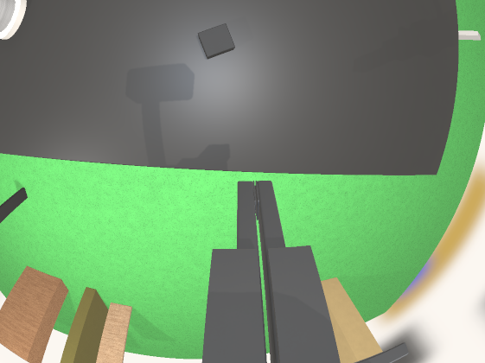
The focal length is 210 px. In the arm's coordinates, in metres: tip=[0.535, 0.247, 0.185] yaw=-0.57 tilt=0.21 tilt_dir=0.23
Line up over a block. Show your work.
Block: pixel (216, 41)
Spot straight below the gripper: (230, 136)
Offset right in the image ≈ -0.018 m
Offset up in the image ≈ 0.125 m
Image right, in the arm's axes = (cos(yaw), sin(yaw)) = (cos(-0.57), sin(-0.57)) = (0.842, -0.540)
Image up, in the arm's axes = (-sin(yaw), cos(yaw)) = (0.540, 0.842)
Move = offset right × image right + offset up × image up = -0.018 × (0.842, -0.540) + 0.125 × (0.540, 0.842) = (0.052, 0.115) m
Goal = tip + move = (0.535, 0.247) + (0.052, 0.115) = (0.587, 0.362) m
Distance to move = √(0.052² + 0.115²) = 0.126 m
Lined up before the move (within 0.02 m)? 0.126 ≥ 0.02, so no
